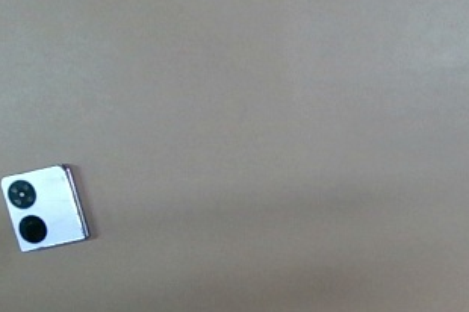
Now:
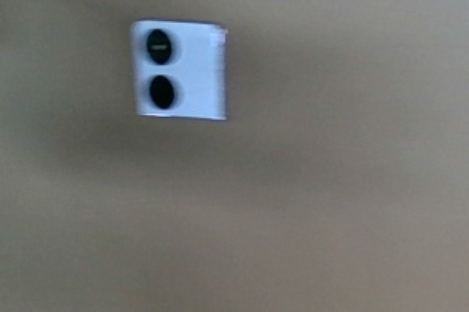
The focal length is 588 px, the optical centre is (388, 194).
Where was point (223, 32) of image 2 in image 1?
[68, 170]
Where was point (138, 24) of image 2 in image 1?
[2, 182]
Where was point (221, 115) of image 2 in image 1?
[85, 234]
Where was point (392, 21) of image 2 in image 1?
[195, 125]
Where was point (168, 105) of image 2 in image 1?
[41, 238]
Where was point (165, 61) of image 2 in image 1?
[27, 204]
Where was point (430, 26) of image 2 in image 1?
[224, 120]
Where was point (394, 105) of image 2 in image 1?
[217, 188]
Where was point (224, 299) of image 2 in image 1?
out of view
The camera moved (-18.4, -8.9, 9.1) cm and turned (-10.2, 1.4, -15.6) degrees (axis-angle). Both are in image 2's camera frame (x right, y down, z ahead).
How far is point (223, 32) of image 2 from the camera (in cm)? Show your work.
Same point in image 1: (68, 170)
Lens distortion: small
Without the rotation = (68, 170) rotated by (10.2, -1.4, 15.6) degrees = (71, -29)
Shift in x = 71 - 223 = -152 px
Pixels from centre = 71 - 388 = -317 px
Depth = (focal length * move right - pixels from centre * move ahead) / shift = (588 * (-18.4) - (-317) * 9.1) / (-152) = (-10819.2 - (-2884.7)) / (-152) = -7934.5 / (-152) = 52.2 cm
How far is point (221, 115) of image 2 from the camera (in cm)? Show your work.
Same point in image 1: (85, 234)
Lens distortion: small
Without the rotation = (85, 234) rotated by (10.2, -1.4, 15.6) degrees = (76, 42)
Shift in x = 76 - 221 = -145 px
Pixels from centre = 76 - 388 = -312 px
Depth = (focal length * move right - pixels from centre * move ahead) / shift = (588 * (-18.4) - (-312) * 9.1) / (-145) = (-10819.2 - (-2839.2)) / (-145) = -7980 / (-145) = 55.0 cm
